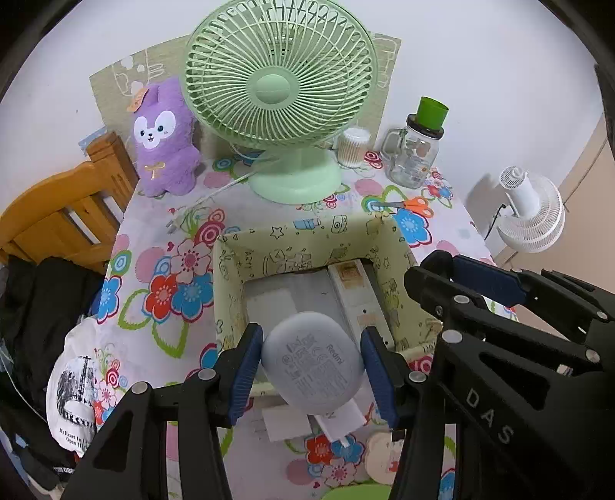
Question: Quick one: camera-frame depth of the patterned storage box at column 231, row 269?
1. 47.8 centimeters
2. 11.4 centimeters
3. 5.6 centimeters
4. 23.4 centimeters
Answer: 4. 23.4 centimeters

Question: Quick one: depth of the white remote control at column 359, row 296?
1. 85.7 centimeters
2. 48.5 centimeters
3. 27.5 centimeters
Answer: 3. 27.5 centimeters

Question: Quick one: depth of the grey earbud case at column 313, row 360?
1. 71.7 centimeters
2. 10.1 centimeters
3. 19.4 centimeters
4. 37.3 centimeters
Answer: 2. 10.1 centimeters

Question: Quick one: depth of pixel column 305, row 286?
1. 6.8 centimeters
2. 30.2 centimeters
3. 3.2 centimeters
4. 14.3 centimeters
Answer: 2. 30.2 centimeters

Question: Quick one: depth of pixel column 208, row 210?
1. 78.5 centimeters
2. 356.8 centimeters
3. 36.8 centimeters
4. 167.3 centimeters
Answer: 3. 36.8 centimeters

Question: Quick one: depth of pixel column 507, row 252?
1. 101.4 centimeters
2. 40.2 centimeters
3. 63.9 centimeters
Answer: 1. 101.4 centimeters

